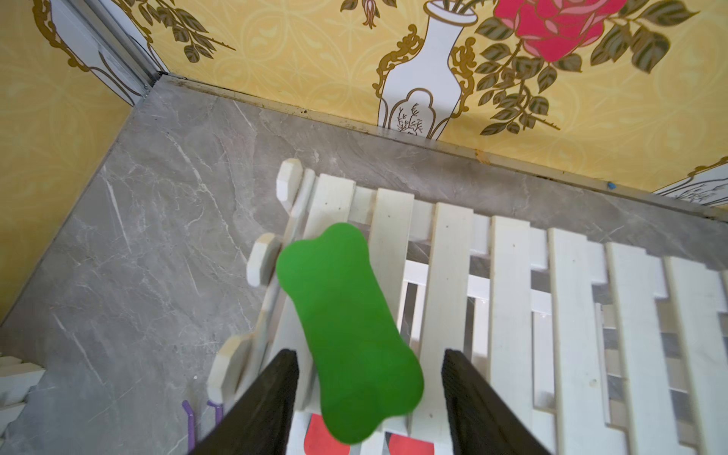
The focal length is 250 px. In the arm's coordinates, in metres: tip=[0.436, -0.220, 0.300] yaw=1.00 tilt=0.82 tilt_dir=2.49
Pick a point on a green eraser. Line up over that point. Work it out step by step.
Green eraser: pixel (338, 315)
Where the gripper would land: (366, 364)
Gap right in the image ≈ -0.011 m
Gap up in the image ≈ 0.017 m
Image right, in the arm's axes = (cos(yaw), sin(yaw)) = (cos(1.00), sin(1.00)) = (0.540, 0.841)
Image up, in the arm's axes = (-sin(yaw), cos(yaw)) = (-0.841, 0.540)
Move = gap right × image right + gap up × image up = -0.011 × (0.540, 0.841) + 0.017 × (-0.841, 0.540) = (-0.020, 0.000) m
New position = tip + move = (0.436, -0.220) + (-0.020, 0.000) = (0.416, -0.220) m
Length of the move = √((-0.020)² + 0.000²) = 0.02000 m
Lined up before the move (within 0.02 m)? 0.02000 ≥ 0.02, so no
